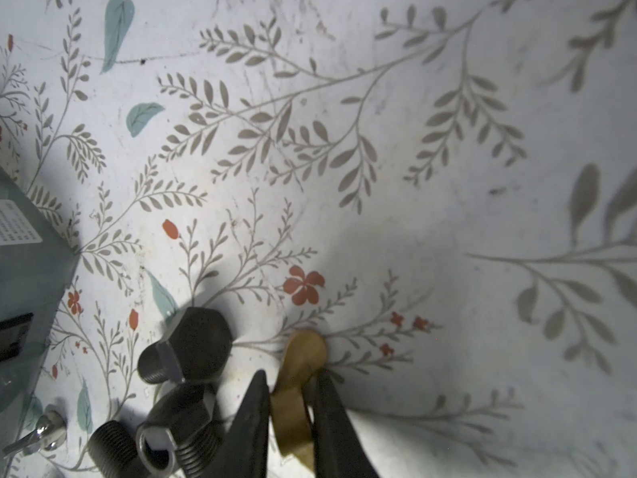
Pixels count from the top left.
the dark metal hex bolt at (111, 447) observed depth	13.0 centimetres
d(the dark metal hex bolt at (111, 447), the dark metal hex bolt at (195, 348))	8.6 centimetres
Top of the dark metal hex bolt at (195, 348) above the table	2.4 centimetres
